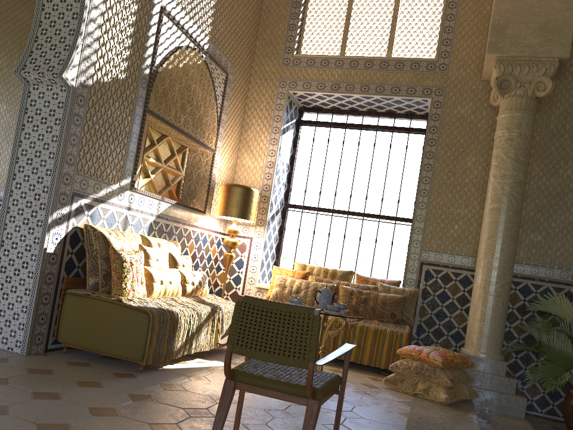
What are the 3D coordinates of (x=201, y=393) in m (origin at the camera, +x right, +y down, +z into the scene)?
(-0.89, 1.88, 5.43)

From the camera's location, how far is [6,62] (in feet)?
37.4

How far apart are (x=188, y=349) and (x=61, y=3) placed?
4.45 meters

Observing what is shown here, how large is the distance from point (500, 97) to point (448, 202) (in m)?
1.96

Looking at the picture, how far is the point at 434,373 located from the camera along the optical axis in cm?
700

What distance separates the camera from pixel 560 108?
30.6ft

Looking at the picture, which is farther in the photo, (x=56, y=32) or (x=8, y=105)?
(x=8, y=105)

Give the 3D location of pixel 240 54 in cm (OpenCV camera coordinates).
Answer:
(-90, -312, 1050)

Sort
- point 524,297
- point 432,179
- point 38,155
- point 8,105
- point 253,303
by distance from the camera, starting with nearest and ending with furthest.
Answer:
point 253,303
point 38,155
point 524,297
point 432,179
point 8,105

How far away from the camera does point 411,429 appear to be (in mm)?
5363

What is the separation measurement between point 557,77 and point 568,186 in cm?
185

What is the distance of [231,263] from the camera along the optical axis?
32.1 ft

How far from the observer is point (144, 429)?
4082 mm

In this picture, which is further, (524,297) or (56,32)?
(524,297)

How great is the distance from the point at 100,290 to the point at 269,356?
11.3ft

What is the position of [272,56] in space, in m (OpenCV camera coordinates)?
(-0.28, -3.24, 11.02)

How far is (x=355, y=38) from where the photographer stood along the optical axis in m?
10.8

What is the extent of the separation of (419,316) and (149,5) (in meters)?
6.70

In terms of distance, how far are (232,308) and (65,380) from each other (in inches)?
131

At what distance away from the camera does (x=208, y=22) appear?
911 centimetres

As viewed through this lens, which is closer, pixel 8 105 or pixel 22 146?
pixel 22 146

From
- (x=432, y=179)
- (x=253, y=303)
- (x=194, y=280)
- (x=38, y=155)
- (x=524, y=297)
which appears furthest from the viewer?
(x=432, y=179)

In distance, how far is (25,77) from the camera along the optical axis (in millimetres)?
6184
